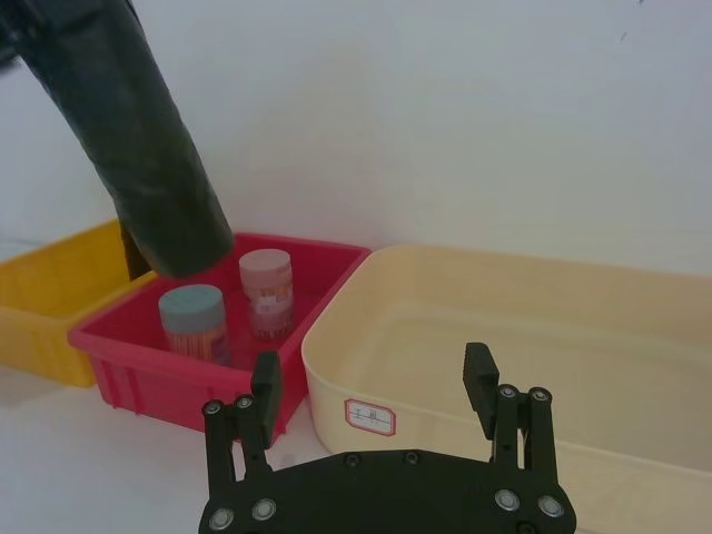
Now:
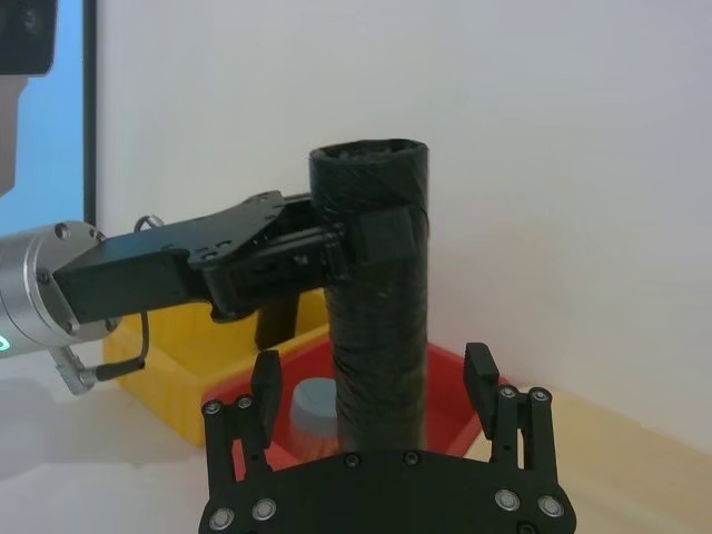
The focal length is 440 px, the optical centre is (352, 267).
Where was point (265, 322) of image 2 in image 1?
[134, 262]
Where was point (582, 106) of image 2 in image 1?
out of view
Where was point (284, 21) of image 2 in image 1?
out of view
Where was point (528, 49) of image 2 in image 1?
out of view
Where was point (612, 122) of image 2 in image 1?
out of view
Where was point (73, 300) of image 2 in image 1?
out of view
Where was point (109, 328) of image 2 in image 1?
out of view
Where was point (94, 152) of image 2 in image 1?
out of view
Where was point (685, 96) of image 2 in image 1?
out of view
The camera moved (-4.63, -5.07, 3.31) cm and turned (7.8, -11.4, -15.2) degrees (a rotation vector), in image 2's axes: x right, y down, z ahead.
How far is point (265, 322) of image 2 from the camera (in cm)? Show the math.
Match in image 1: (134, 262)
Lens distortion: small
Corrected for the turn = (134, 262) rotated by (-7.8, 11.4, 15.2) degrees = (234, 278)
Disparity in y = 278 − 322 = -44 px
Pixels from centre = 278 − 267 = 11 px
Depth = (focal length × move down − pixels from centre × move ahead) ÷ disparity = (440 × (-5.07) − 11 × 3.31) ÷ (-44) = (-2230.8 − 36.41) ÷ (-44) = -2267.21 ÷ (-44) = 51.5 cm
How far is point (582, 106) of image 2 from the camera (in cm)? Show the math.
Match in image 1: out of view, so can't triangulate
Depth by eye ≈ 36.6 cm
